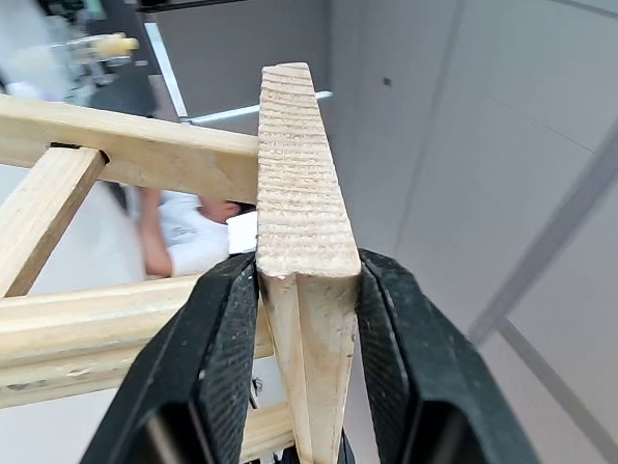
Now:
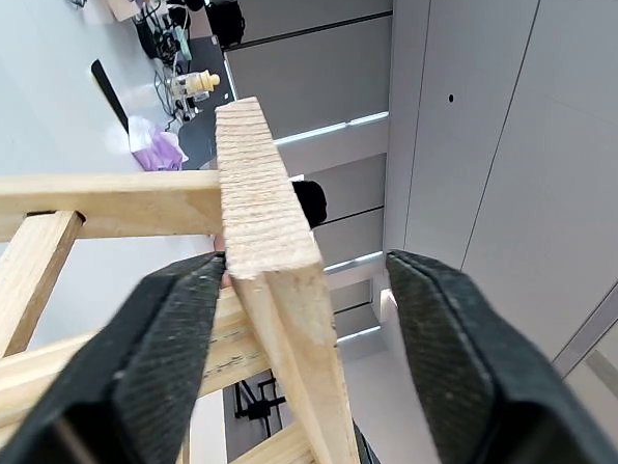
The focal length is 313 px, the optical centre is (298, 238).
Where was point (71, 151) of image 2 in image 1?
out of view
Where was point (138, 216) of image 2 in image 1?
moved
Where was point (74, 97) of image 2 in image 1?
out of view
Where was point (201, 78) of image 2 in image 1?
[115, 41]
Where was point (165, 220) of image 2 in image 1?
moved
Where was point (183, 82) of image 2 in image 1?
[90, 44]
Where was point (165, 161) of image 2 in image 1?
hidden
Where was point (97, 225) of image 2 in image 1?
moved
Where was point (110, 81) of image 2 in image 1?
out of view
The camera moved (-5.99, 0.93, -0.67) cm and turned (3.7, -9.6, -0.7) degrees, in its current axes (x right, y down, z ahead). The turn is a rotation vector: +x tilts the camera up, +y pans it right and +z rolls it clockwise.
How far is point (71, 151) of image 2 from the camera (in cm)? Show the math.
Same point in image 1: out of view, so can't triangulate
Depth ≈ 40.4 cm
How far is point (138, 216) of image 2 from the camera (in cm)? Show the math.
Same point in image 1: it moved, so can't triangulate
Depth ≈ 14.3 cm
